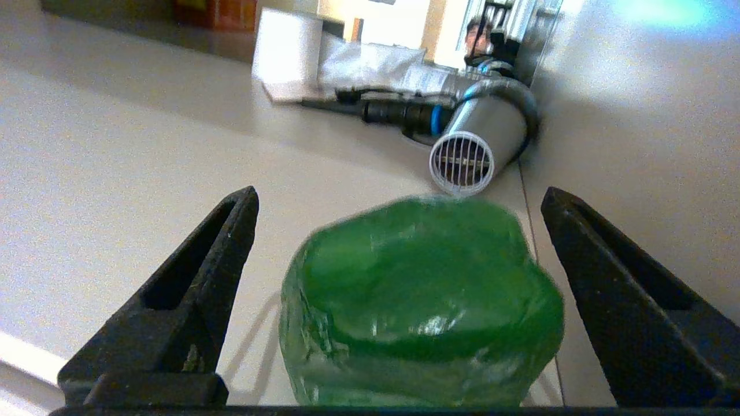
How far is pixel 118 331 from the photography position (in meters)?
0.067

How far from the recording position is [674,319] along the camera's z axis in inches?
2.82

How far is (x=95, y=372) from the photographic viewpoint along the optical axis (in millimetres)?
60

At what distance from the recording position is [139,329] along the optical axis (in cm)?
6.8

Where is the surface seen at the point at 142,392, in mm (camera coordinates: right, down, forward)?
(-35, 28, 56)

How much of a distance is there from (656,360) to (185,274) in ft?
0.332

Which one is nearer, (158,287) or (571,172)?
(158,287)

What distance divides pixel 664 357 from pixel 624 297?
1.4 centimetres

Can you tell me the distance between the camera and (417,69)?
1.728ft

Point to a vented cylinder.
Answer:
[462, 162]

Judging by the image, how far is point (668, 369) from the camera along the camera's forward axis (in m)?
0.070

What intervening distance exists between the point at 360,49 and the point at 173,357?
0.550 meters

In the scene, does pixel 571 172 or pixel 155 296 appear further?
pixel 571 172

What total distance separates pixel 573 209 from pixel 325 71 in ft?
1.713

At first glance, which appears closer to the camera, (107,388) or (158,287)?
(107,388)

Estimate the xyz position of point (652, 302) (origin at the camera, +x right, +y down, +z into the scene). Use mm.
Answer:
(57, 19, 76)

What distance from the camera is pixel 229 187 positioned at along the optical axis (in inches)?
10.41

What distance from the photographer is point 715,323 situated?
71mm
